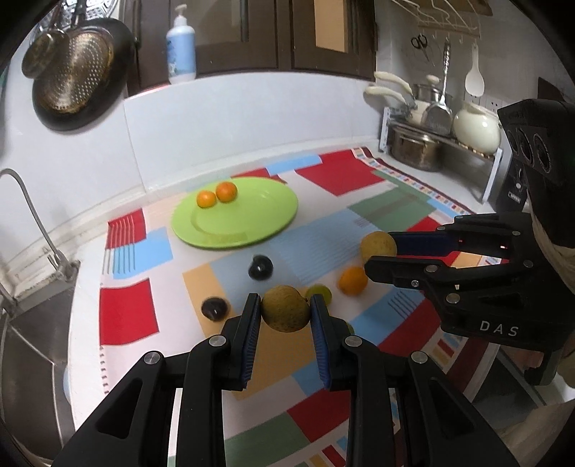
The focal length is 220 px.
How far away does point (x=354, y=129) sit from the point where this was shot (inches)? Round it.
~23 in
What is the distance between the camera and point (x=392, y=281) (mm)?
~125 mm
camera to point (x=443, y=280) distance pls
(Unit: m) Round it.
~0.09 m
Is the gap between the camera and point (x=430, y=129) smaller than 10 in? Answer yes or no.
no
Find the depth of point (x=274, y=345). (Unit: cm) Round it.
~20 cm
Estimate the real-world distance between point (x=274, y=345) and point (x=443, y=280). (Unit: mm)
~162 mm
